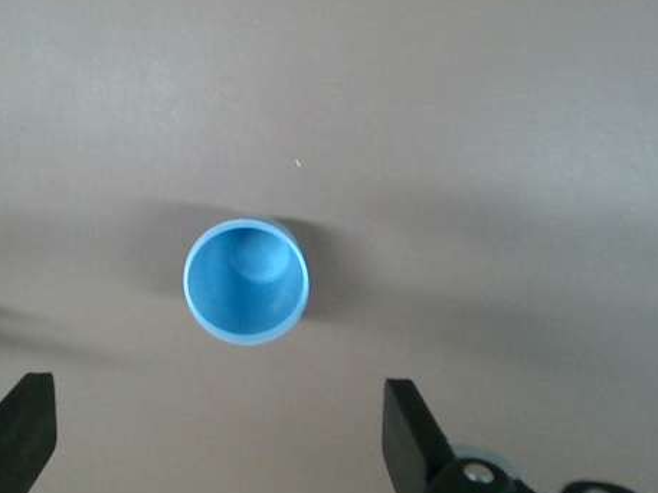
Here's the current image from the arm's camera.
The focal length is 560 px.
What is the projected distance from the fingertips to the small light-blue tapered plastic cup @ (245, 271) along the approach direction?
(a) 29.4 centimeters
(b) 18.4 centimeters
a
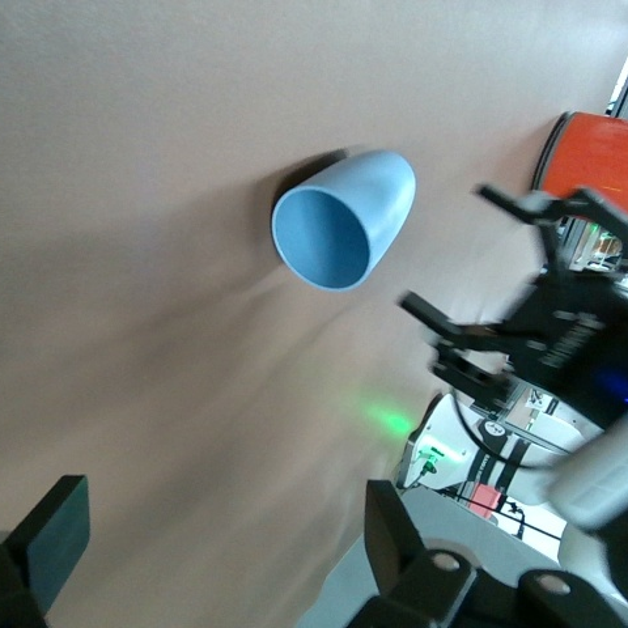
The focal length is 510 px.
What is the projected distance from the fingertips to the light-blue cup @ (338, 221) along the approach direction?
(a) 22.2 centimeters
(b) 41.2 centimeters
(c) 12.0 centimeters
a
